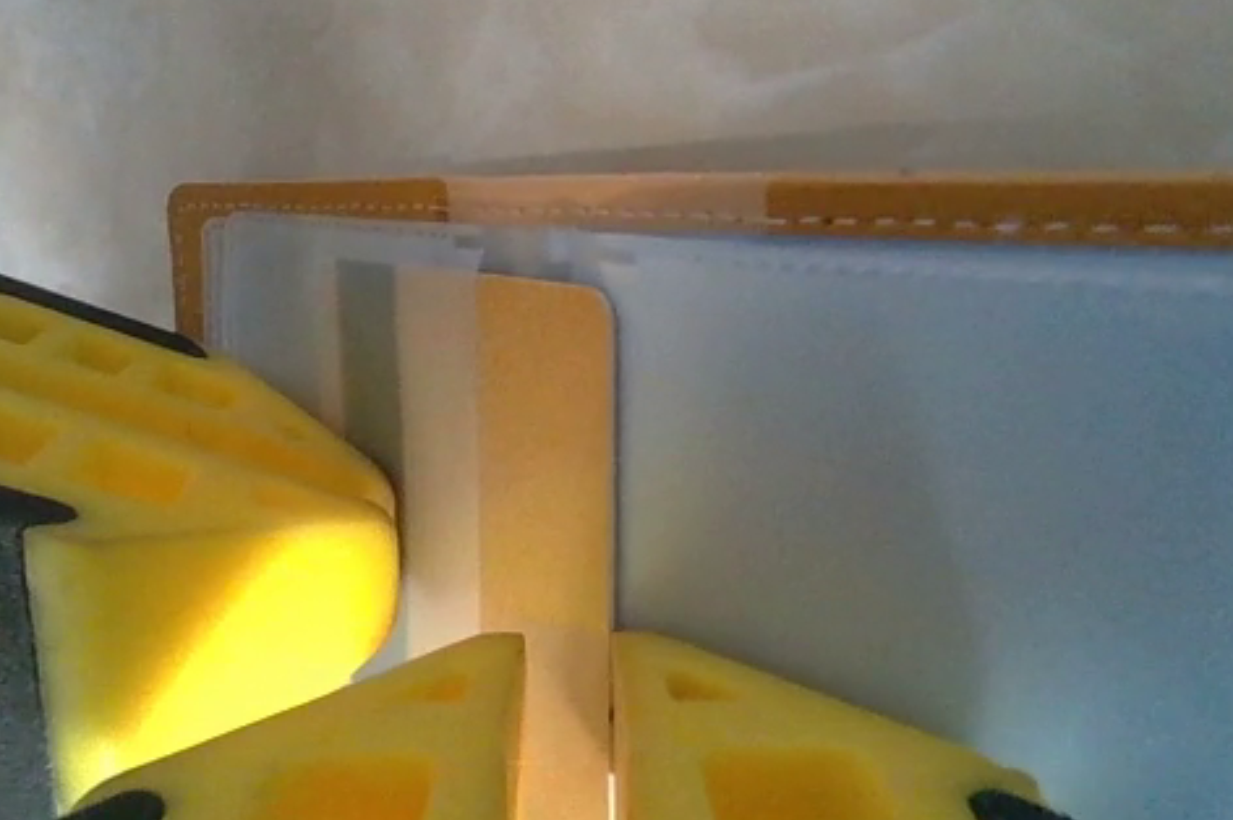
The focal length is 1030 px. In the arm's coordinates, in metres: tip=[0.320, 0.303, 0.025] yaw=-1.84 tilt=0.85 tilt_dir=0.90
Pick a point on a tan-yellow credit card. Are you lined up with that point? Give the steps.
Tan-yellow credit card: at (547, 447)
Where the gripper would land, going straight down: (585, 676)
Offset right in the image ≈ -0.006 m
Offset up in the image ≈ 0.020 m
Image right, in the arm's axes = (cos(yaw), sin(yaw)) = (cos(-1.84), sin(-1.84)) = (-0.266, -0.964)
Image up, in the arm's axes = (-sin(yaw), cos(yaw)) = (0.964, -0.266)
Move = offset right × image right + offset up × image up = -0.006 × (-0.266, -0.964) + 0.020 × (0.964, -0.266) = (0.021, 0.000) m
Target = tip + move = (0.320, 0.303) + (0.021, 0.000) = (0.341, 0.303) m
Distance to move = √(0.021² + 0.000²) = 0.021 m
Lined up (within 0.02 m)? 0.021 ≥ 0.02, so no
